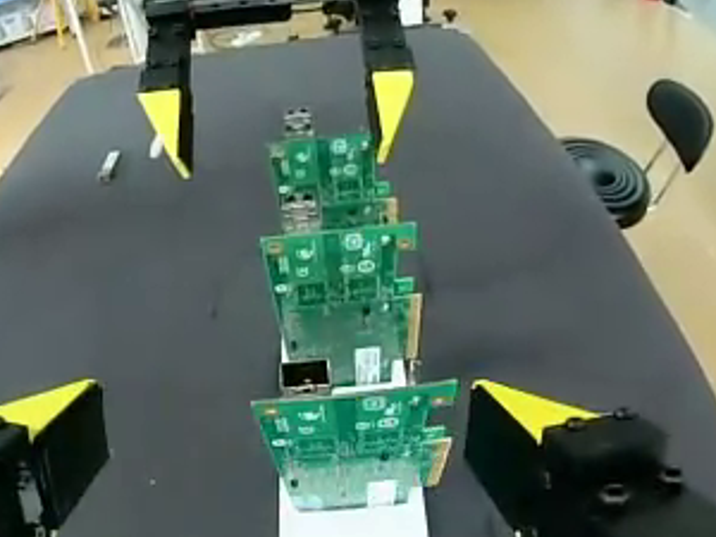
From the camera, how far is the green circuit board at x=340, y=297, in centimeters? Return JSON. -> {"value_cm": 23.1}
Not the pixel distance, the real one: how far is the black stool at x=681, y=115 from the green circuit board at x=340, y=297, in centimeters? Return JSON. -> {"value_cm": 107.4}
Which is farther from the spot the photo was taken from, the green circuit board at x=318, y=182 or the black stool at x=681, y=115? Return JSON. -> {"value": "black stool"}
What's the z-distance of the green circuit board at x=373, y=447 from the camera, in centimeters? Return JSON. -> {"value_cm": 17.2}
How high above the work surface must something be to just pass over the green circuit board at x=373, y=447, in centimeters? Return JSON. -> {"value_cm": 13.7}
